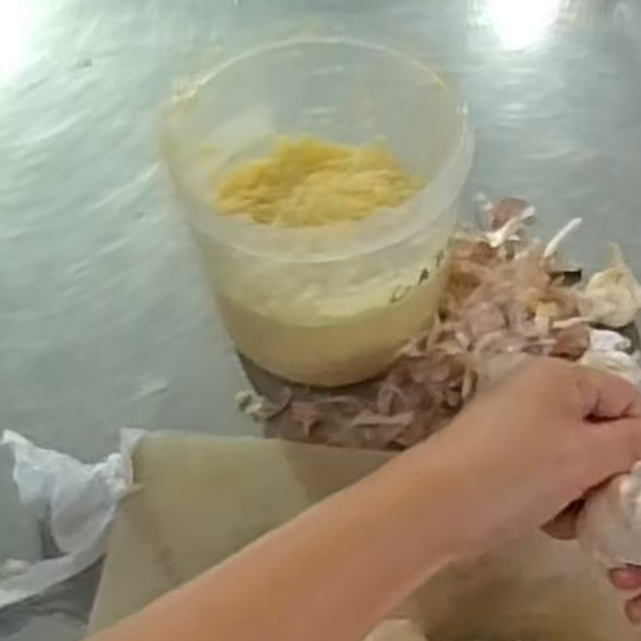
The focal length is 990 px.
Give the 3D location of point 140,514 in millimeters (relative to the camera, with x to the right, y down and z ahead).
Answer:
(-84, 90, 465)

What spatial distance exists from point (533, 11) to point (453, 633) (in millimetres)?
432

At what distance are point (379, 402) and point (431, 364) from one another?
0.106 feet

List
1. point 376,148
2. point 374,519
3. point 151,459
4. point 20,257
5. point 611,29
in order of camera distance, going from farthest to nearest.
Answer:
point 611,29, point 20,257, point 376,148, point 151,459, point 374,519

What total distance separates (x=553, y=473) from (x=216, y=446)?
0.184 m

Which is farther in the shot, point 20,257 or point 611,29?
point 611,29

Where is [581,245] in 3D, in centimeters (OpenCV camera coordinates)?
(15.4, -4.4, 57.5)

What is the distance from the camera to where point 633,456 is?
1.250ft

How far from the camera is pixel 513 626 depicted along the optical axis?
1.413ft

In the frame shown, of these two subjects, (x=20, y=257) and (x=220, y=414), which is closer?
(x=220, y=414)

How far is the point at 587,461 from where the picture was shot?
366 millimetres

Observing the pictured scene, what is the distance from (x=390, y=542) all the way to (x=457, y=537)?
0.97 inches

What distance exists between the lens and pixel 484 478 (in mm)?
361

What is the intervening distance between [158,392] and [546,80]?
1.078ft

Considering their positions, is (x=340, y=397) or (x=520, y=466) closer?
(x=520, y=466)

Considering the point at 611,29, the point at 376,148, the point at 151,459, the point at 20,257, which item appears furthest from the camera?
the point at 611,29

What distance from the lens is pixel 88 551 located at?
0.466 meters

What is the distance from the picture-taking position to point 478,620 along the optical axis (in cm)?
43.3

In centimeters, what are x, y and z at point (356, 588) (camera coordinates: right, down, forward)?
(1.2, 9.3, 34.5)

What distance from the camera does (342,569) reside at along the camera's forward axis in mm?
345

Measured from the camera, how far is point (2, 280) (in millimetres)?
578

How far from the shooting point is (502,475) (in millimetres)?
361

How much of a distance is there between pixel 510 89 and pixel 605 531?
13.90 inches
